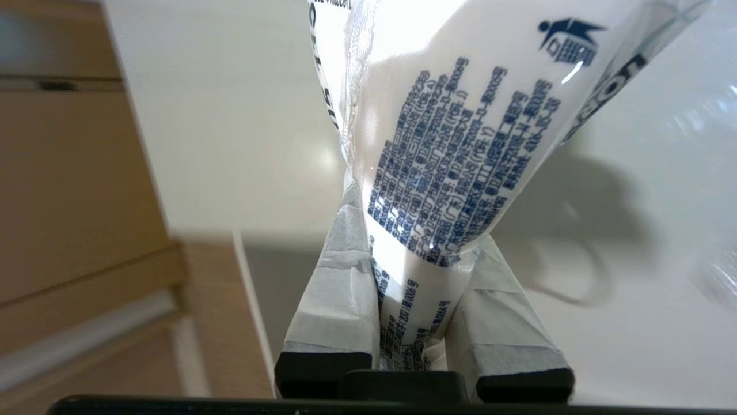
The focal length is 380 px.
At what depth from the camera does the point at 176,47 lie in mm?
314

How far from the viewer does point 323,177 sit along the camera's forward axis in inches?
10.64

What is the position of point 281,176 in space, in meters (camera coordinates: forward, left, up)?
(0.289, 0.069, 0.029)

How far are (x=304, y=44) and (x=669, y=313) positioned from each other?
404mm

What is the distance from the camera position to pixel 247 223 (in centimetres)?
32.3

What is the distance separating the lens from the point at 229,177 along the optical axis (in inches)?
12.63

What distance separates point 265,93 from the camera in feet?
0.908

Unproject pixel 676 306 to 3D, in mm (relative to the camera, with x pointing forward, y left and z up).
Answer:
(352, -287, -88)

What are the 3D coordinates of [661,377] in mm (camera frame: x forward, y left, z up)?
(376, -291, -165)

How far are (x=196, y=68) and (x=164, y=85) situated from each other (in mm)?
50

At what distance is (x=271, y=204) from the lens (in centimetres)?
30.3

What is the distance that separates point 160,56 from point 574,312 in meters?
0.474

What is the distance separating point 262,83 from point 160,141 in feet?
0.500

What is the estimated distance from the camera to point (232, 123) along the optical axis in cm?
30.2

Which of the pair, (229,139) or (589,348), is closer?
(229,139)

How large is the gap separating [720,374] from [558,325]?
0.450 feet

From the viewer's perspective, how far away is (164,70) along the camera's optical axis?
1.085 ft

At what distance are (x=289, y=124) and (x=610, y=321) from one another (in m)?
0.370

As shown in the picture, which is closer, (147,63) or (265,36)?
(265,36)

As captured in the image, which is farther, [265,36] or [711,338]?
[711,338]

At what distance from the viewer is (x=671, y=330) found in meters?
0.360
